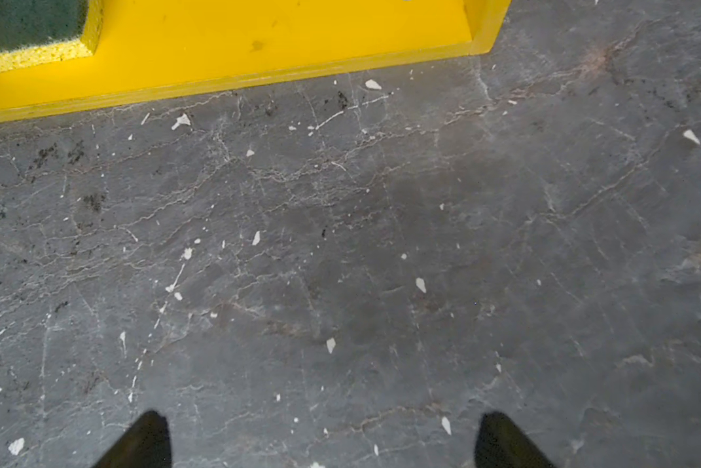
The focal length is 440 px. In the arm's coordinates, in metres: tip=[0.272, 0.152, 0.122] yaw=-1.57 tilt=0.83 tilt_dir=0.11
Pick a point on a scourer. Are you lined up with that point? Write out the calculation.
Scourer: at (40, 5)
Where the gripper would land if lowered vertically: (349, 391)
Offset right in the image: about -0.166 m
Offset up in the image: about 0.188 m
Image right, in the arm's axes = (cos(yaw), sin(yaw)) = (cos(-1.57), sin(-1.57)) = (0.001, -1.000)
Image up, in the arm's axes = (-sin(yaw), cos(yaw)) = (1.000, 0.001)
Move = offset right * image right + offset up * image up = -0.166 * (0.001, -1.000) + 0.188 * (1.000, 0.001) = (0.188, 0.166) m
New position = tip + move = (0.272, 0.152) + (0.188, 0.166) = (0.460, 0.318) m
Distance to move = sqrt(0.188^2 + 0.166^2) = 0.251 m
Lined up (within 0.02 m)? 0.251 >= 0.02, so no
